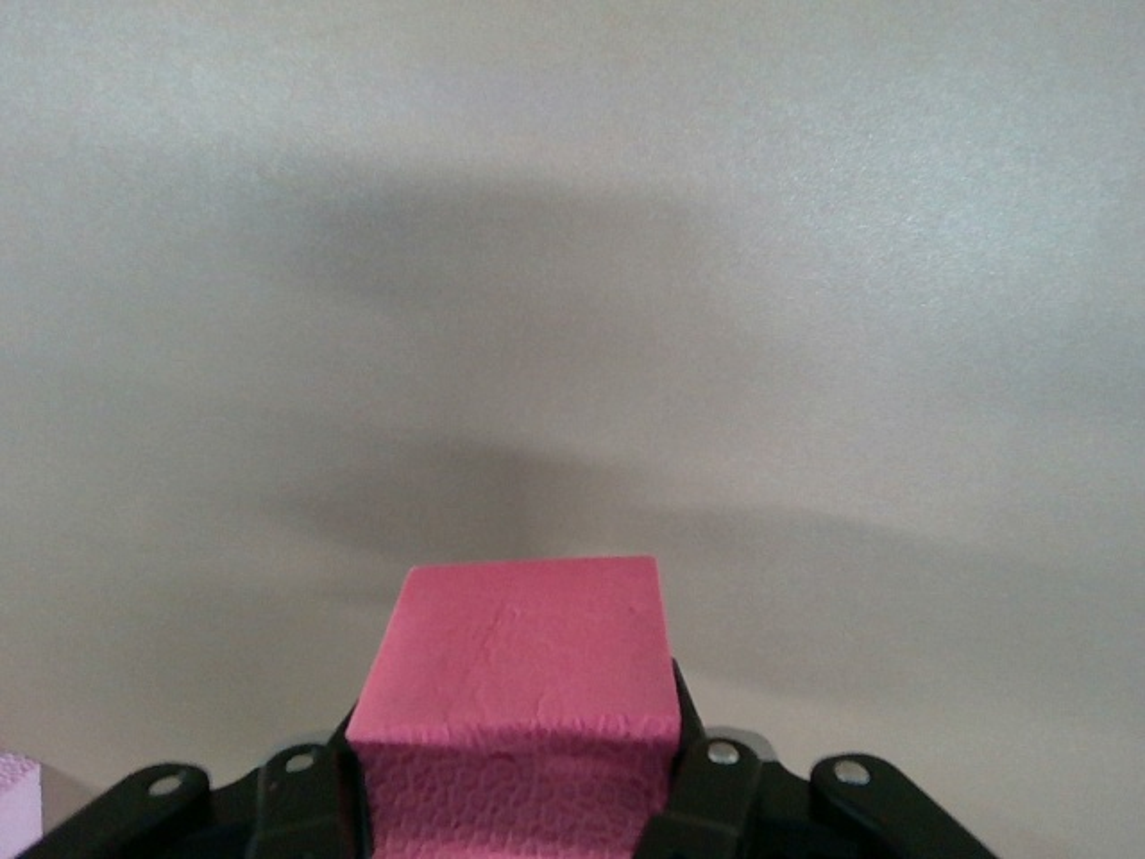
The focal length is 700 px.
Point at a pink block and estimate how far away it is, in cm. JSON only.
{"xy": [514, 732], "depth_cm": 11.1}
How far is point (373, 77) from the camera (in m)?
0.215
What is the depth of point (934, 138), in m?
0.200
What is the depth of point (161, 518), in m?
0.275
